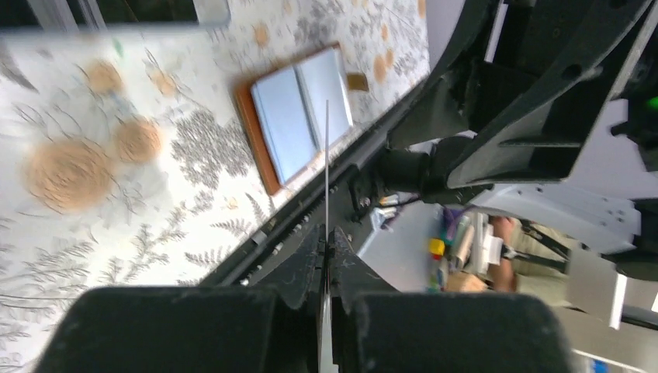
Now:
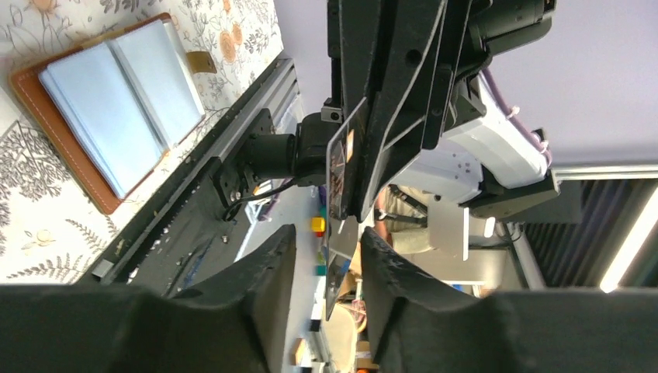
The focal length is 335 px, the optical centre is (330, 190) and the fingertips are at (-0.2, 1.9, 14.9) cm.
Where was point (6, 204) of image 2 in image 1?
[217, 174]
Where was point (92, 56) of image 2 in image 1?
[283, 75]
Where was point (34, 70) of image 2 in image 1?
[248, 84]
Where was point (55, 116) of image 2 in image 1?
[254, 118]
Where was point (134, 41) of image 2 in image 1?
[311, 65]
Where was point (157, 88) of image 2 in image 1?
[321, 102]
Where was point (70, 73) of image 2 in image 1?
[268, 88]
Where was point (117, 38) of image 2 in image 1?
[300, 62]
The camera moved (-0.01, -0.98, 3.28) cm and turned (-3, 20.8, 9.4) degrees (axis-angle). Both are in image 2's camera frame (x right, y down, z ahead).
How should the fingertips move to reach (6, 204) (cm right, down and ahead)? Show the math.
Same point in image 1: (217, 174)
Lens distortion: too large to triangulate
Depth by eye: about 18.2 cm
Right of the camera: about -17.9 cm
Down from the camera: about 0.8 cm
Offset = (right, down, depth) - fingertips = (-17.9, 0.8, 18.2) - (-0.2, 1.9, 14.9) = (-17.7, -1.1, 3.3) cm
Would the fingertips close on that exact spot? no
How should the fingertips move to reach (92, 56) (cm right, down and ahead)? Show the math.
Same point in image 1: (283, 75)
Lens distortion: small, but the parallax is too slight for a reliable depth
Depth by eye: about 22.5 cm
Right of the camera: about -16.2 cm
Down from the camera: about -9.1 cm
Offset = (right, down, depth) - fingertips = (-16.2, -9.1, 22.5) - (-0.2, 1.9, 14.9) = (-16.0, -11.0, 7.6) cm
Would the fingertips close on that exact spot? no
